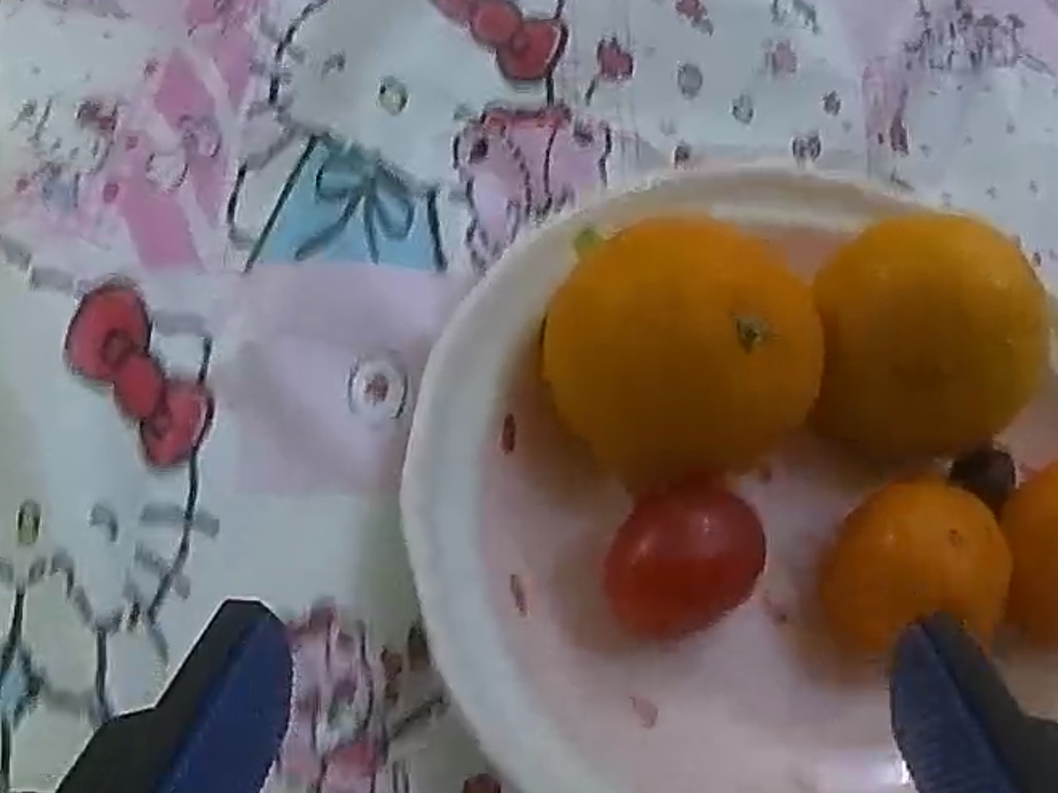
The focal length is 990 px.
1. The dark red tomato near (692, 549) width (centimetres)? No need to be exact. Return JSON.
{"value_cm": 4}
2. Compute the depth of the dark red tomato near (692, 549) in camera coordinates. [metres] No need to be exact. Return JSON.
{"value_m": 0.20}
